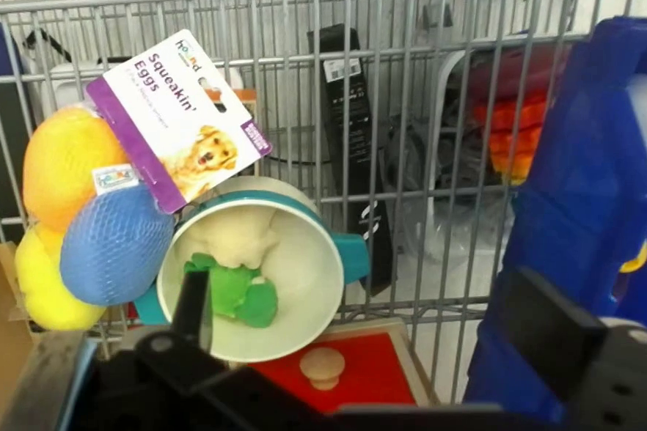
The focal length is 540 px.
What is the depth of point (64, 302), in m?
0.35
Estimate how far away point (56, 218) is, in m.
0.33
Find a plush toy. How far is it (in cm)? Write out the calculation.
Location: (55, 309)
Edges: (16, 253), (82, 329)
Span in pixels = √((82 − 16)² + (329 − 253)²) = 101 px
True span ≈ 6.8 cm
Distance from the camera = focal length × true span / span in pixels = 540 × 6.8 / 101 = 36.4 cm
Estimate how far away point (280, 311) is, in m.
0.41
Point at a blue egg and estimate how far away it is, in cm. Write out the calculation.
Location: (117, 240)
Edges: (90, 302), (141, 185)
Span in pixels = √((141 − 90)² + (302 − 185)²) = 128 px
True span ≈ 7.8 cm
Distance from the camera = focal length × true span / span in pixels = 540 × 7.8 / 128 = 32.9 cm
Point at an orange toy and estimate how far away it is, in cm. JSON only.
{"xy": [75, 146], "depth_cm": 31.6}
